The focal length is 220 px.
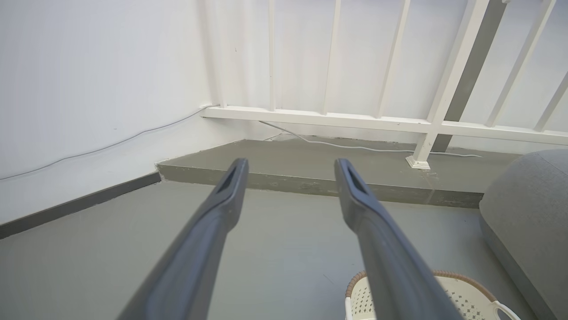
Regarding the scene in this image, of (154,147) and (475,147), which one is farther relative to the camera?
(475,147)

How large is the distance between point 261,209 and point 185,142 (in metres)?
0.40

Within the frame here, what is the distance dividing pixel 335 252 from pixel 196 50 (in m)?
0.77

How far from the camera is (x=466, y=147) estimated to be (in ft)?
3.24

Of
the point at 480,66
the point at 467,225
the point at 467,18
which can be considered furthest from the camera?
the point at 480,66

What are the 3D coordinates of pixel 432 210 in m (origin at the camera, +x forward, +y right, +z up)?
(0.749, 0.527, -0.207)

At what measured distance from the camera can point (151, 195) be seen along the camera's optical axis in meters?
0.79

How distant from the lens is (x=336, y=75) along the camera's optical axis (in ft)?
3.12

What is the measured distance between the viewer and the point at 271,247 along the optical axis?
623mm

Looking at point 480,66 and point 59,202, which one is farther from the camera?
point 480,66

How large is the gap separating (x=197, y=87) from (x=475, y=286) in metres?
0.93

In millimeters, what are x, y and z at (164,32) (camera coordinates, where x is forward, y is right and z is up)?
(645, -360, 364)

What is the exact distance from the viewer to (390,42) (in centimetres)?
86.2

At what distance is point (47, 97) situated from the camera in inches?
21.60

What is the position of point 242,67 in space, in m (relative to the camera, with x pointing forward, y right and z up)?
(0.861, -0.160, 0.337)

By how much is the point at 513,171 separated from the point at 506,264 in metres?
0.24

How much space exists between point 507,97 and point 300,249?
2.749 ft

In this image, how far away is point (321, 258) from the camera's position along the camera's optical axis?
23.56 inches

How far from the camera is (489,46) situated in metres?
0.77

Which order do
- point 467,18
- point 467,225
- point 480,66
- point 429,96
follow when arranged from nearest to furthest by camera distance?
point 467,18, point 467,225, point 480,66, point 429,96

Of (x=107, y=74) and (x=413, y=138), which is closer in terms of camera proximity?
(x=107, y=74)

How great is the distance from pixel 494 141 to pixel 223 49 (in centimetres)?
124.0

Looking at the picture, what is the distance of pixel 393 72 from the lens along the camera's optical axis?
0.69 metres
